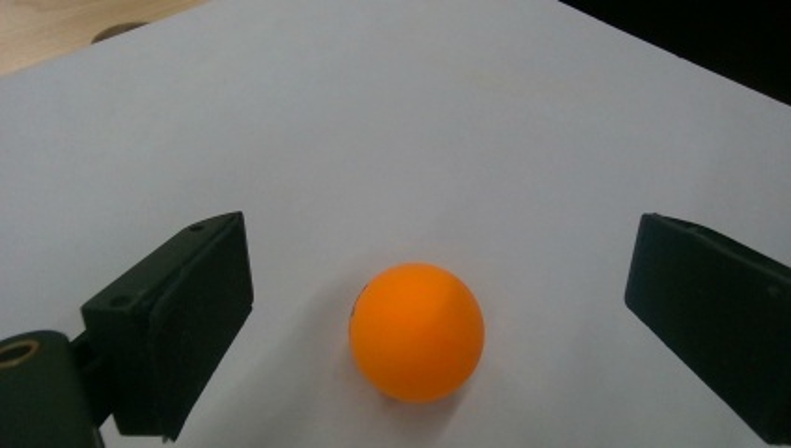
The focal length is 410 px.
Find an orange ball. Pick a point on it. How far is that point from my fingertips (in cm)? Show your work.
Where the fingertips would meet: at (431, 231), depth ≈ 11.2 cm
Orange ball: at (416, 323), depth ≈ 10.8 cm
Forward = object depth - fingertip depth = 10.8 - 11.2 = -0.4 cm
Right of the fingertips ≈ -0.4 cm
Down from the fingertips ≈ 2.5 cm
Straight-line distance = sqrt(forward^2 + right^2 + down^2) = sqrt((-0.4)^2 + (-0.4)^2 + 2.5^2) = 2.6 cm
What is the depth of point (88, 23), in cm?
24.6
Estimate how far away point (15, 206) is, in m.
0.147
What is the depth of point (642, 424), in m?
0.137
